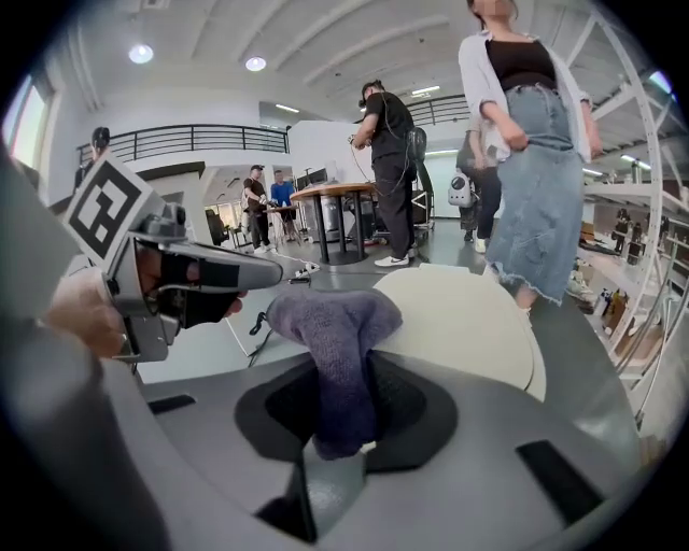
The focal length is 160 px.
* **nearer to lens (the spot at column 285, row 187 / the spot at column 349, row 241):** The spot at column 349, row 241.
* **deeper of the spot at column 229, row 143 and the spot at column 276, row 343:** The spot at column 229, row 143.
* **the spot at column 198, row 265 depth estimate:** 0.10 m.
